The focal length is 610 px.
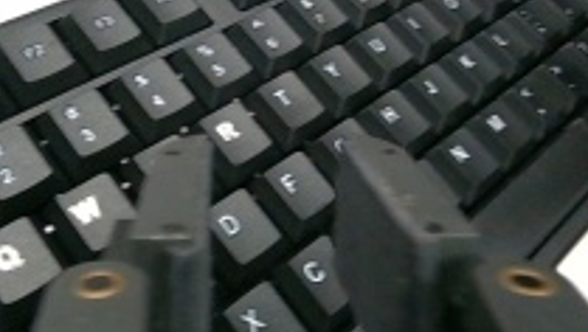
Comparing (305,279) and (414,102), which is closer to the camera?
(305,279)

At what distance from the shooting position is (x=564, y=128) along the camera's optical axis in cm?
19.3

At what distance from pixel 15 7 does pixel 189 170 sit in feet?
0.35

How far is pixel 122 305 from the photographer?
63 mm

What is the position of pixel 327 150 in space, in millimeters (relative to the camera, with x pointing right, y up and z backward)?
(8, 4, -152)

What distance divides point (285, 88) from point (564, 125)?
93 millimetres

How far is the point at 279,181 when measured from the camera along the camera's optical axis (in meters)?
0.14

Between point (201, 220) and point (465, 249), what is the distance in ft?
0.11

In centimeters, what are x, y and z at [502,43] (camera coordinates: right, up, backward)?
(6.4, 3.8, -19.6)

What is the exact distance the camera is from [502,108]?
7.14 inches

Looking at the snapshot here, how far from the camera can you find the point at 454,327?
0.08 m

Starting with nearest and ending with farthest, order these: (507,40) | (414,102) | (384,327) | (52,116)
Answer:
(384,327)
(52,116)
(414,102)
(507,40)

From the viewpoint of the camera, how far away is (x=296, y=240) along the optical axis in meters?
0.14

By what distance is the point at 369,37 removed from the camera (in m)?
0.17

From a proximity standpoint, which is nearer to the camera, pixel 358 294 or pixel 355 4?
pixel 358 294

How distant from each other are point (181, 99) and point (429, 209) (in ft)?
0.25

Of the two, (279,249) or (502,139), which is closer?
(279,249)

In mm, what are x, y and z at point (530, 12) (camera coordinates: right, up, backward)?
(77, 51, -209)

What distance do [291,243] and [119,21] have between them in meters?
0.07

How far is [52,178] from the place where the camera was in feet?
0.40

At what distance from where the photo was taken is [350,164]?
0.322 feet

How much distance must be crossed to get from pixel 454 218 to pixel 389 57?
0.10m

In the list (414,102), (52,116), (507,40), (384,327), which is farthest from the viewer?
(507,40)
